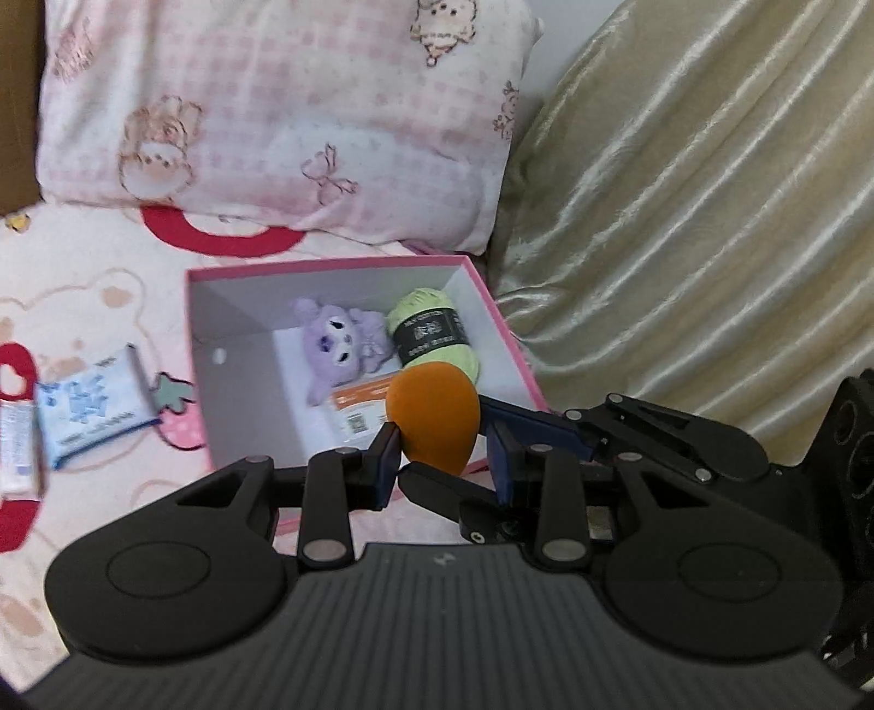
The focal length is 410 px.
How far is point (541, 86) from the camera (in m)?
0.690
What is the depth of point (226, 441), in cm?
31.9
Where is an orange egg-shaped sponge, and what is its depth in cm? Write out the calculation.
Pixel: (432, 400)
Endpoints: (386, 397), (478, 428)
Size in pixels = √((478 - 386)² + (428 - 397)²) = 97 px
Real size ≈ 3.6 cm
Distance from the camera = focal length × real size / size in pixels = 410 × 3.6 / 97 = 15.2 cm
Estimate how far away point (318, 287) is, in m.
0.365
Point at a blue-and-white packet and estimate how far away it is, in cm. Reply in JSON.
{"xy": [104, 403], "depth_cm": 26.2}
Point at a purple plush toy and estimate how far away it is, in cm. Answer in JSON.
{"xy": [344, 343], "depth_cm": 38.5}
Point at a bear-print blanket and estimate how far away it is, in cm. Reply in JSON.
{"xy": [119, 284], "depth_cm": 32.8}
